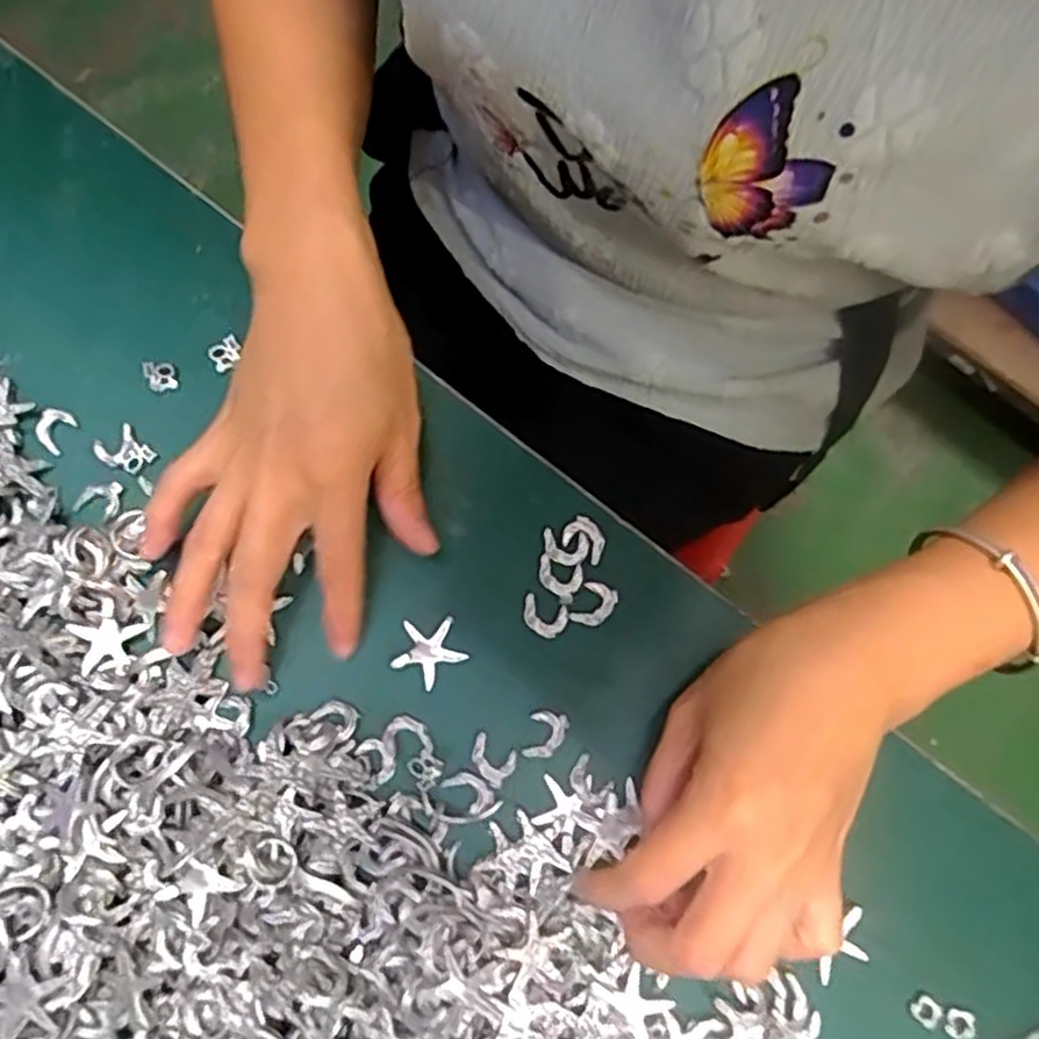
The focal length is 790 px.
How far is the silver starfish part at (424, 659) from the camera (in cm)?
32.1
